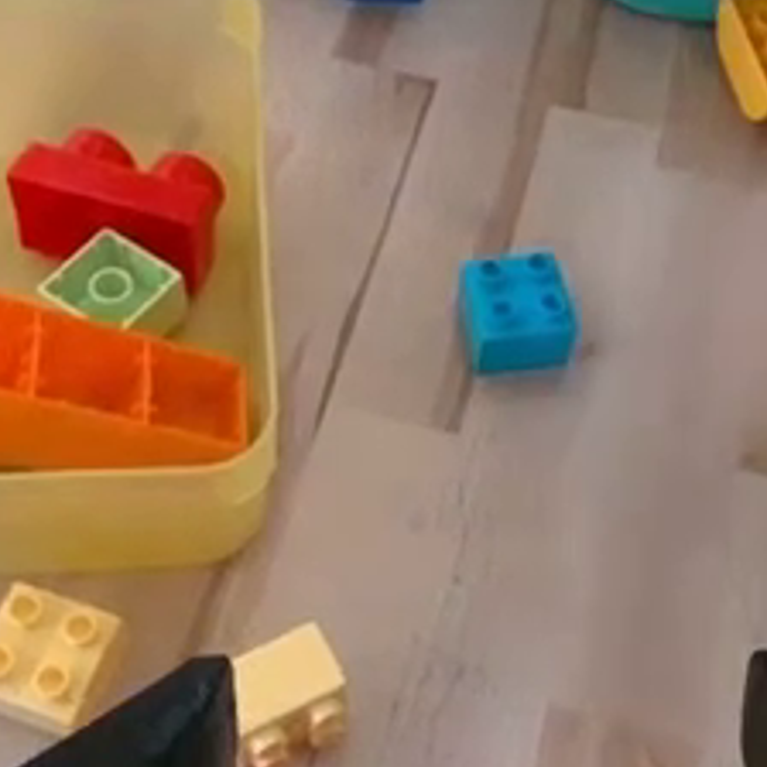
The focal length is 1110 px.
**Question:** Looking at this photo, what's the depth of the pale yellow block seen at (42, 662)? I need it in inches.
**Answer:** It's 11.4 inches away.

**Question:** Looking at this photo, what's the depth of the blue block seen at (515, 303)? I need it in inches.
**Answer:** It's 14.0 inches away.

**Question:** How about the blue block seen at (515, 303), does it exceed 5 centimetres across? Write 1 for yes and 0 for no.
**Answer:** 0

